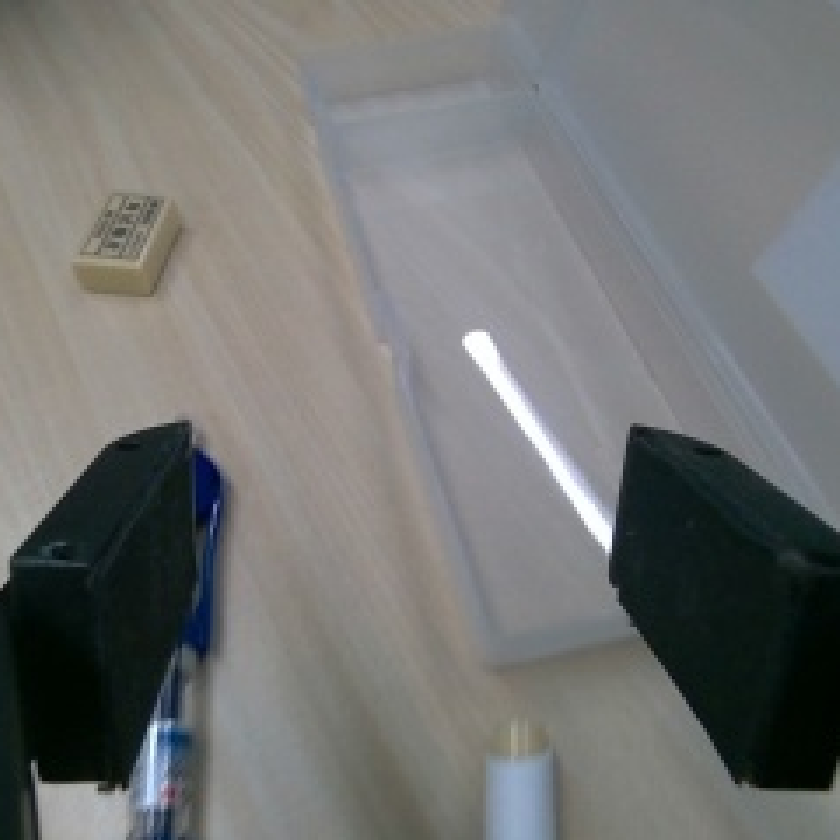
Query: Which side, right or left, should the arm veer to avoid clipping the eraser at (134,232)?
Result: right
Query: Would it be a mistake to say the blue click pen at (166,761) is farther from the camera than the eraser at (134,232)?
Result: yes
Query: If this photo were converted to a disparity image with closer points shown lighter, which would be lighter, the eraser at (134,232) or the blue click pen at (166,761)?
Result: the blue click pen
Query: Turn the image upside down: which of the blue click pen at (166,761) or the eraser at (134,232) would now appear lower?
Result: the eraser
